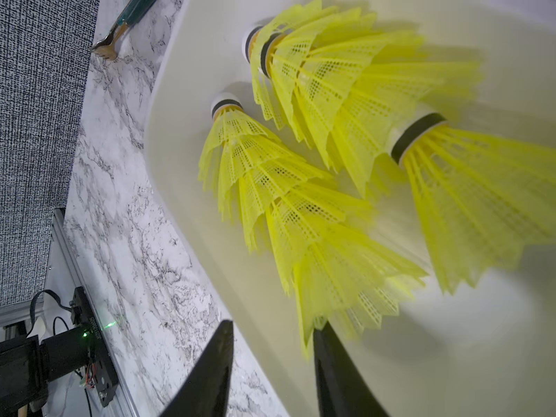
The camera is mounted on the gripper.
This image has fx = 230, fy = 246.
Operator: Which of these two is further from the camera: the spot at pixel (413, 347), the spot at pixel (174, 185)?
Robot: the spot at pixel (174, 185)
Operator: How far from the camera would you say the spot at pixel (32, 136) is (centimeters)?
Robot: 45.0 cm
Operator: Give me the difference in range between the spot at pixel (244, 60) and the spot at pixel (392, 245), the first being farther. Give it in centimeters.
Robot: 3.9 cm
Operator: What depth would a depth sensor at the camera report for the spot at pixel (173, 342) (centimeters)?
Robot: 27.9 cm
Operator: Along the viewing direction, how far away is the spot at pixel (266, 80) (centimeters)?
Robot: 15.3 cm
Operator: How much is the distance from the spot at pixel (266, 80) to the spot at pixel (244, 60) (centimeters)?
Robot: 3.7 cm
